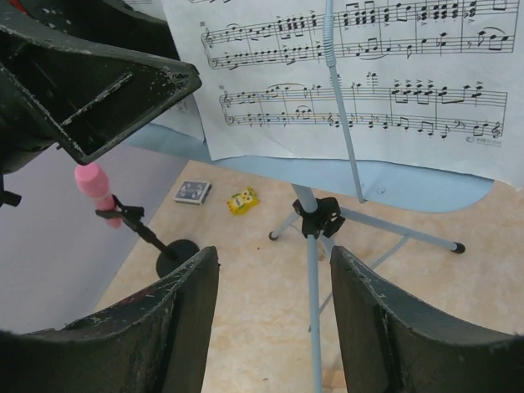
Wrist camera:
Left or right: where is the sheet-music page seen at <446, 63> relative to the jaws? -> right
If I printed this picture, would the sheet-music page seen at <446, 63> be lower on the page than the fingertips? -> no
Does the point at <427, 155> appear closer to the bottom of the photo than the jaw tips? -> no
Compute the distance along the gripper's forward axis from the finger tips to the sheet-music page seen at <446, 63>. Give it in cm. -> 7.6
